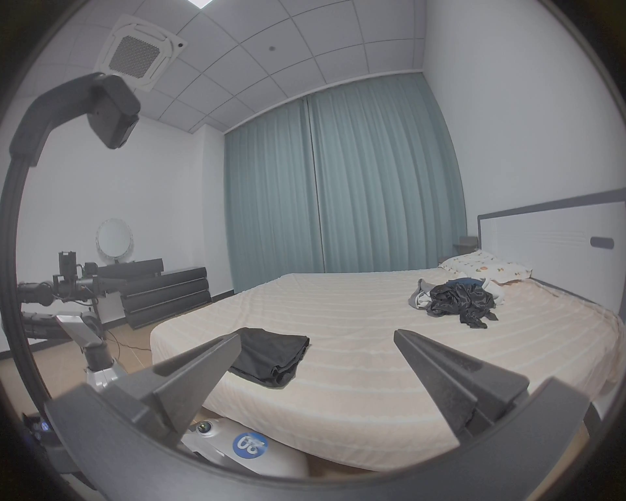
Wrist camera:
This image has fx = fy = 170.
Measure the straight-line distance from the point at [191, 154] to the point at [326, 176]. Give it in meters.
=> Approx. 2.29 m.
between the point at [326, 176] and the point at [191, 154] which is further from camera
=> The point at [191, 154].
